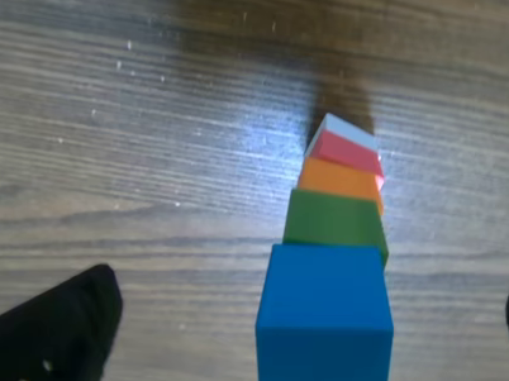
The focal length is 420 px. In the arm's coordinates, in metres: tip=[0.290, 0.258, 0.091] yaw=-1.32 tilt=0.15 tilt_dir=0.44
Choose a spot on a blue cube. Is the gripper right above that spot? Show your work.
Blue cube: at (323, 310)
Where the gripper would land: (312, 291)
Gap right in the image ≈ 0.002 m
Gap up in the image ≈ 0.005 m, after correcting for the viewing angle (in raw pixels, the point is below the landing spot)
Image right, in the arm's axes = (cos(yaw), sin(yaw)) = (cos(-1.32), sin(-1.32)) = (0.248, -0.969)
Image up, in the arm's axes = (-sin(yaw), cos(yaw)) = (0.969, 0.248)
Move = gap right * image right + gap up * image up = 0.002 * (0.248, -0.969) + 0.005 * (0.969, 0.248) = (0.005, -0.001) m
Target = tip + move = (0.290, 0.258) + (0.005, -0.001) = (0.295, 0.257) m
Length of the move = sqrt(0.005^2 + (-0.001)^2) = 0.005 m
Lined up (within 0.02 m)? 0.005 < 0.02, so yes
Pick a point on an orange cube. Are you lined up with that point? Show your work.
Orange cube: at (339, 179)
Where the gripper would land: (312, 291)
Gap right in the image ≈ 0.006 m
Gap up in the image ≈ 0.013 m
Image right, in the arm's axes = (cos(yaw), sin(yaw)) = (cos(-1.32), sin(-1.32)) = (0.248, -0.969)
Image up, in the arm's axes = (-sin(yaw), cos(yaw)) = (0.969, 0.248)
Move = gap right * image right + gap up * image up = 0.006 * (0.248, -0.969) + 0.013 * (0.969, 0.248) = (0.014, -0.003) m
Target = tip + move = (0.290, 0.258) + (0.014, -0.003) = (0.304, 0.255) m
Length of the move = sqrt(0.014^2 + (-0.003)^2) = 0.014 m
Lined up (within 0.02 m)? 0.014 < 0.02, so yes
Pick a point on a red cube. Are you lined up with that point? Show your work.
Red cube: at (348, 149)
Where the gripper would land: (312, 291)
Gap right in the image ≈ 0.011 m
Gap up in the image ≈ 0.013 m
Image right, in the arm's axes = (cos(yaw), sin(yaw)) = (cos(-1.32), sin(-1.32)) = (0.248, -0.969)
Image up, in the arm's axes = (-sin(yaw), cos(yaw)) = (0.969, 0.248)
Move = gap right * image right + gap up * image up = 0.011 * (0.248, -0.969) + 0.013 * (0.969, 0.248) = (0.015, -0.007) m
Target = tip + move = (0.290, 0.258) + (0.015, -0.007) = (0.305, 0.251) m
Length of the move = sqrt(0.015^2 + (-0.007)^2) = 0.017 m
Lined up (within 0.02 m)? 0.017 < 0.02, so yes
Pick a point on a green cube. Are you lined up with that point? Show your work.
Green cube: at (336, 217)
Where the gripper would land: (312, 291)
Gap right in the image ≈ 0.006 m
Gap up in the image ≈ 0.010 m
Image right, in the arm's axes = (cos(yaw), sin(yaw)) = (cos(-1.32), sin(-1.32)) = (0.248, -0.969)
Image up, in the arm's axes = (-sin(yaw), cos(yaw)) = (0.969, 0.248)
Move = gap right * image right + gap up * image up = 0.006 * (0.248, -0.969) + 0.010 * (0.969, 0.248) = (0.011, -0.003) m
Target = tip + move = (0.290, 0.258) + (0.011, -0.003) = (0.301, 0.255) m
Length of the move = sqrt(0.011^2 + (-0.003)^2) = 0.011 m
Lined up (within 0.02 m)? 0.011 < 0.02, so yes
